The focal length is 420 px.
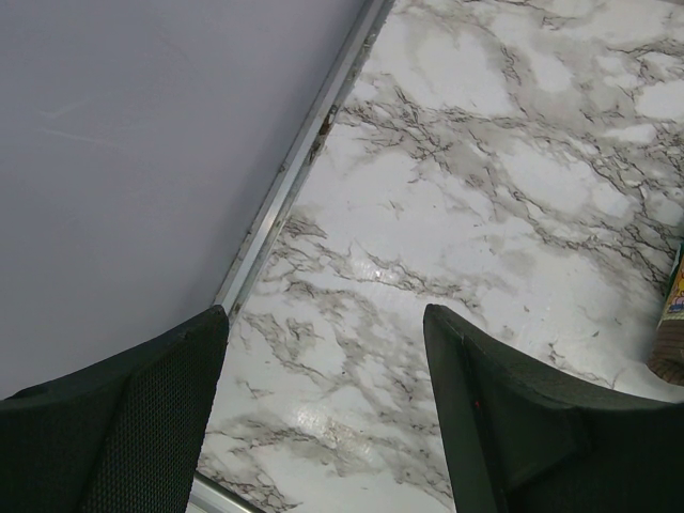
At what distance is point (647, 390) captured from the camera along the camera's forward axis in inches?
12.51

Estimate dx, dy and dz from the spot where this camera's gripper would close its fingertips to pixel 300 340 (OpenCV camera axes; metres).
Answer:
(-0.031, 0.049, 0.210)

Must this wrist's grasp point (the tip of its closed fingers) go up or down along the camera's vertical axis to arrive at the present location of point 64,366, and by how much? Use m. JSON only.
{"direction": "down", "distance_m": 0.043}

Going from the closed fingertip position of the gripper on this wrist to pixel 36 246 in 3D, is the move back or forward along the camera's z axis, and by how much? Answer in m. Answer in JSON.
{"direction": "forward", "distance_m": 0.046}

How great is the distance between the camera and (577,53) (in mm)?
372

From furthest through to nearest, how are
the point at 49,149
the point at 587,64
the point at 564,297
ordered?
the point at 587,64, the point at 564,297, the point at 49,149

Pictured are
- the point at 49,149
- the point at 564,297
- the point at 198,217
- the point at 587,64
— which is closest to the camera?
the point at 49,149

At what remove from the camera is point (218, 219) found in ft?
1.11

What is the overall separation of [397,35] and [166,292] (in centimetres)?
31.4

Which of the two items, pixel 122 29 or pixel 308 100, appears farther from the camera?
pixel 308 100

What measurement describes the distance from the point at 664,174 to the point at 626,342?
5.67 inches

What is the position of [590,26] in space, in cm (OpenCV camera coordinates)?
(22.2, -21.4, 37.6)

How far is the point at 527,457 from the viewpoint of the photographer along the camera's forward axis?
0.07m

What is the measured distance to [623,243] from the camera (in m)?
0.34

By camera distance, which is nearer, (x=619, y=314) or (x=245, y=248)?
(x=619, y=314)

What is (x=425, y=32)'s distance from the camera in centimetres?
39.5

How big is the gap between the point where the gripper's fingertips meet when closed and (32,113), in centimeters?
14.4

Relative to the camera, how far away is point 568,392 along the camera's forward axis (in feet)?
0.24

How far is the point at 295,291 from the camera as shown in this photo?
1.206 ft

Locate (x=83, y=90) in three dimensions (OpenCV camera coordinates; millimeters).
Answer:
(-116, -76, 183)

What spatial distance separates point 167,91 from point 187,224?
0.331 ft

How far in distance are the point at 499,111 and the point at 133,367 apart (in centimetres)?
37.2

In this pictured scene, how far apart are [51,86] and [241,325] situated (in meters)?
0.24

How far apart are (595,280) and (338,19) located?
321mm

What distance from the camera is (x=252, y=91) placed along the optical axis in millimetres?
305

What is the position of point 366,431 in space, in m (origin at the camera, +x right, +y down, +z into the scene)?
(0.016, 0.137, 0.340)
